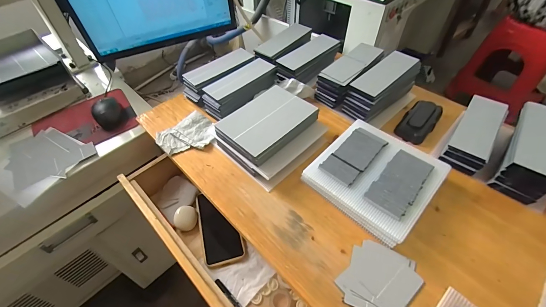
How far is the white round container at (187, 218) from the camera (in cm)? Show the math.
Edges: (185, 205), (185, 232)
Actual size: about 5.6 cm
Apparent size = 232 - 205 = 27 px
Focal length: about 280 px
Distance from the camera = focal length * actual size / apparent size = 280 * 5.6 / 27 = 58.1 cm
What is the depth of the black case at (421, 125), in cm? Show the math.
Edges: (433, 102), (405, 141)
Actual size: about 8.8 cm
Apparent size = sqrt((433 - 405)^2 + (141 - 102)^2) = 48 px
Distance from the camera = focal length * actual size / apparent size = 280 * 8.8 / 48 = 51.3 cm
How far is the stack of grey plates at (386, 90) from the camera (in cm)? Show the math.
Edges: (345, 113), (418, 59)
Actual size: about 17.9 cm
Apparent size = sqrt((418 - 345)^2 + (113 - 59)^2) = 91 px
Distance from the camera = focal length * actual size / apparent size = 280 * 17.9 / 91 = 55.1 cm
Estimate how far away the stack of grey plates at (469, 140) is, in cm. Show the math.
Edges: (496, 101), (458, 170)
Actual size: about 13.4 cm
Apparent size = sqrt((496 - 458)^2 + (170 - 101)^2) = 79 px
Distance from the camera = focal length * actual size / apparent size = 280 * 13.4 / 79 = 47.5 cm
